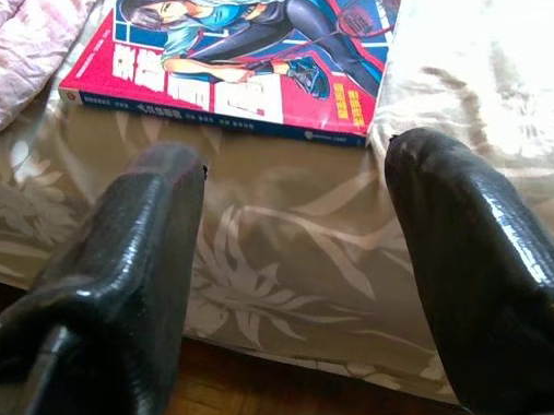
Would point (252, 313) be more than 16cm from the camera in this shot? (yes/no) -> Yes
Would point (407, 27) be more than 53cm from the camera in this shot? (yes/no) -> No
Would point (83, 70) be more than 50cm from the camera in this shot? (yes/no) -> No
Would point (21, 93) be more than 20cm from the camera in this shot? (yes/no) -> Yes
